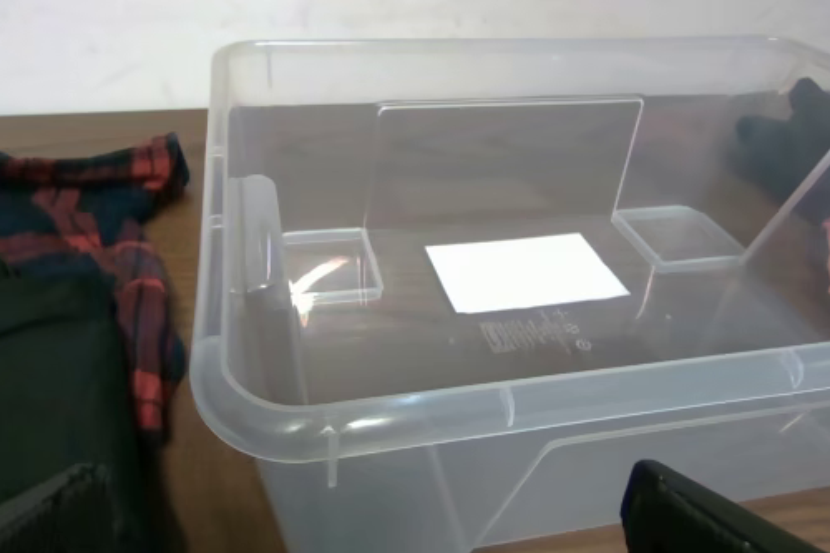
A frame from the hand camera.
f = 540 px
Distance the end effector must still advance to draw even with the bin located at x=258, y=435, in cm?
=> approximately 3.3cm
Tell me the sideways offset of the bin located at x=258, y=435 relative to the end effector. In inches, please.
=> left by 0.9in
